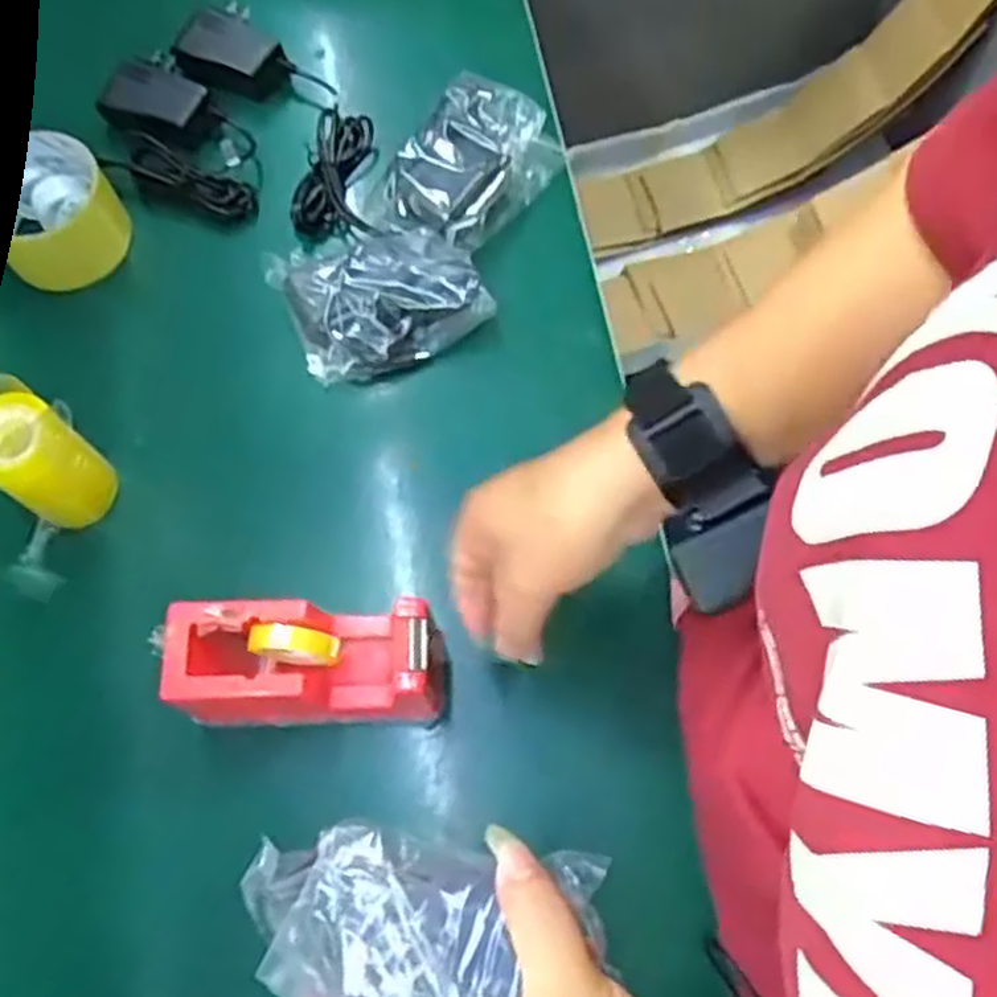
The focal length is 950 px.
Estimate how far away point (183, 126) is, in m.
0.630
